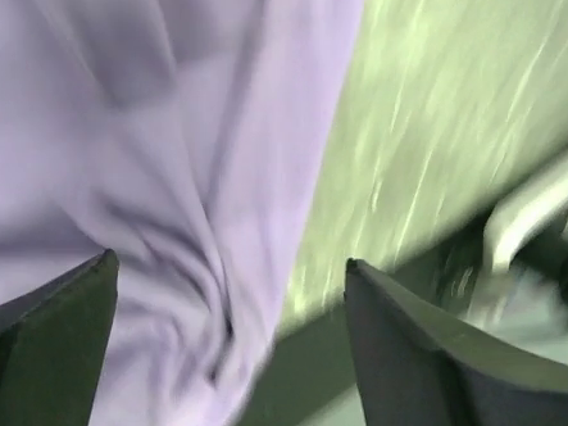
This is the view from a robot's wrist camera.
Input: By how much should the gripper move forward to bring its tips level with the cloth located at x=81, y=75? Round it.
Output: ~0.10 metres
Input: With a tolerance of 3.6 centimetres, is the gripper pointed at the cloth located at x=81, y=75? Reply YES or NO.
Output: NO
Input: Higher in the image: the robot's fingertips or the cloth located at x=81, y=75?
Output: the cloth located at x=81, y=75
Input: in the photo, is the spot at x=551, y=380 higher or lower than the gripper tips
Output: lower
